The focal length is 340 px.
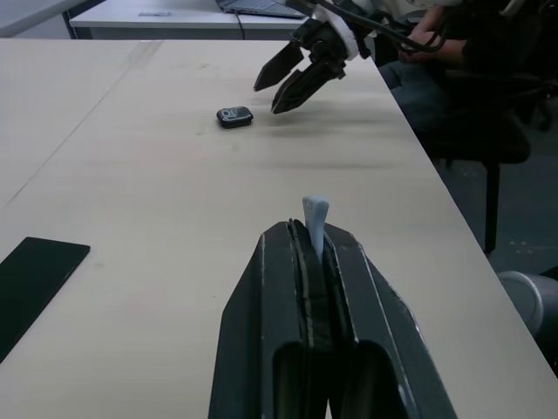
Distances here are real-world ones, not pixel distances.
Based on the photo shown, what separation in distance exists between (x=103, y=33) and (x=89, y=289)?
0.863 m

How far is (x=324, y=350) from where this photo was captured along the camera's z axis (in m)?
0.058

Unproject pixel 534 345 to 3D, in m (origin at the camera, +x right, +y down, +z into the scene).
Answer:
(0.156, 0.082, 0.206)

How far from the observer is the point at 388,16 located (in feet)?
1.182

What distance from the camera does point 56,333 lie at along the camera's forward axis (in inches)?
8.21

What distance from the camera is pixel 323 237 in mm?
77

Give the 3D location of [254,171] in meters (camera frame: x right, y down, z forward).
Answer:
(-0.022, -0.037, 0.338)

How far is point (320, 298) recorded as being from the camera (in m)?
0.065

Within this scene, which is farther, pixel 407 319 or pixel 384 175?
pixel 384 175

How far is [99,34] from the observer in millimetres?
870

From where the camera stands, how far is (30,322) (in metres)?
0.212

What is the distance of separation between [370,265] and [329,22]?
0.345 m

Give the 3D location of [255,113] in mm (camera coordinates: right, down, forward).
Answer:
(-27, -121, 433)

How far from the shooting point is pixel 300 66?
0.470 meters

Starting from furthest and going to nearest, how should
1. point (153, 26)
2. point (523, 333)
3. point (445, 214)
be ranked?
1. point (153, 26)
2. point (445, 214)
3. point (523, 333)

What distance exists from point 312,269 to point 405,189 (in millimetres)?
273

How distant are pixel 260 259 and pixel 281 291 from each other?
1.0 centimetres

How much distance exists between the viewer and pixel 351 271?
0.068 metres

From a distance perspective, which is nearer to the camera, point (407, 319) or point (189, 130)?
point (407, 319)

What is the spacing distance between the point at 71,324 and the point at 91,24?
0.896m

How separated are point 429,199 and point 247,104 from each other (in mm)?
261

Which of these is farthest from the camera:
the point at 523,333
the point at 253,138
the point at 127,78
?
the point at 127,78

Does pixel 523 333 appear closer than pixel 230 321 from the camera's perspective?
No
